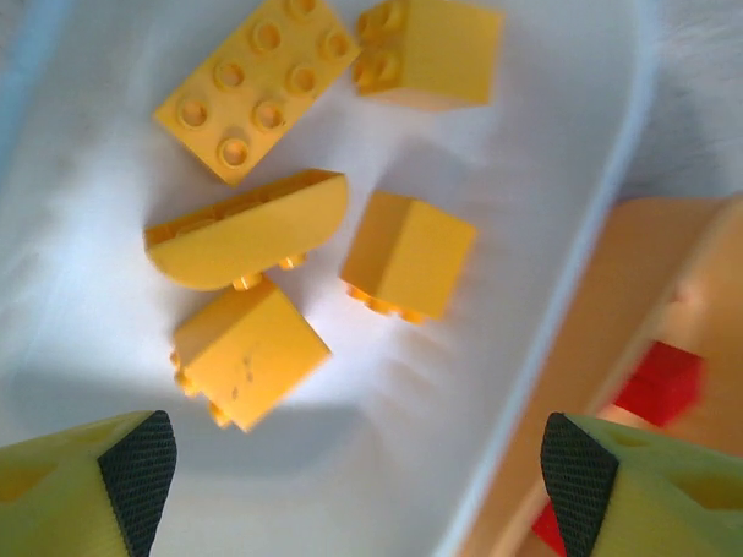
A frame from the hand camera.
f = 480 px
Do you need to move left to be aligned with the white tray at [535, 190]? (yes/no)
no

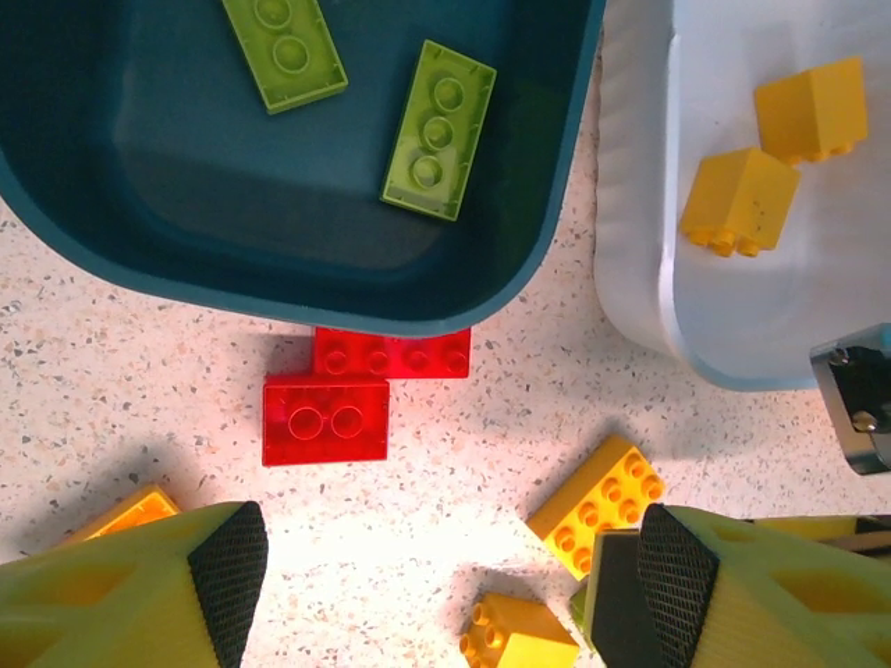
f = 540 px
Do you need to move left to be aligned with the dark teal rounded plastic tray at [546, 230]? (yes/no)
no

